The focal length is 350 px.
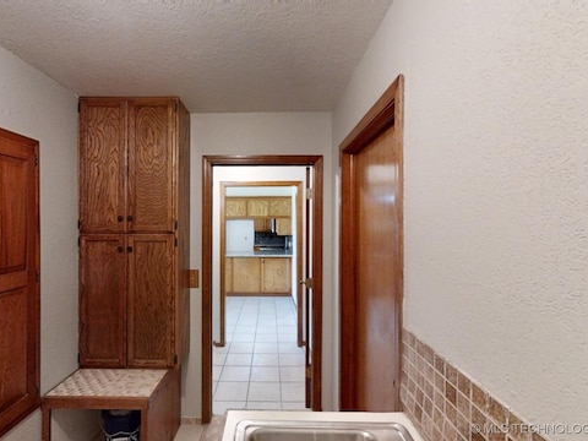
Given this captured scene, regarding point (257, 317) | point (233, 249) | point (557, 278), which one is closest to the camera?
point (557, 278)

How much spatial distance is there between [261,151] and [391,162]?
1282mm

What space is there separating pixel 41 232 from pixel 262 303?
4.98 meters

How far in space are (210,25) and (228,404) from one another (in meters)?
2.80

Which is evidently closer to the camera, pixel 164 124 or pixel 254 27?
pixel 254 27

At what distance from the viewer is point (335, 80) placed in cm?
206

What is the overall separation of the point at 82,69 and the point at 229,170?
92.8 inches

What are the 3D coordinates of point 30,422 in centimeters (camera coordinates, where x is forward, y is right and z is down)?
(172, -138, 105)

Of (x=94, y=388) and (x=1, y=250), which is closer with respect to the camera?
(x=1, y=250)

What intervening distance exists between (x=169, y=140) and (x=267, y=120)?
0.77m

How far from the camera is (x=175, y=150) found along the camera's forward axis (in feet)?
7.40

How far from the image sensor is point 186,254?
8.25 ft

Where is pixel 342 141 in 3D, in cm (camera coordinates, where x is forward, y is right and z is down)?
(225, 30, -50)

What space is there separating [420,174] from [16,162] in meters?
1.84

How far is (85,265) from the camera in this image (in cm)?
219

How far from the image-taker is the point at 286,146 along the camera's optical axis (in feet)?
8.75

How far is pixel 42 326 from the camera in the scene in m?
1.84

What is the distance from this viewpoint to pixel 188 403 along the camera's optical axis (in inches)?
103

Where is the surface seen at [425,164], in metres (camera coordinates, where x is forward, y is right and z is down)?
(1.06, 0.38, -0.16)

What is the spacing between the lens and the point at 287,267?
23.2 ft

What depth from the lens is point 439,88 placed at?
3.20ft

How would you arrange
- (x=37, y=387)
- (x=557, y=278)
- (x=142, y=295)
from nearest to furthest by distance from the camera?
(x=557, y=278)
(x=37, y=387)
(x=142, y=295)

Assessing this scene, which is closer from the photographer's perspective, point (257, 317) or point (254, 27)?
point (254, 27)
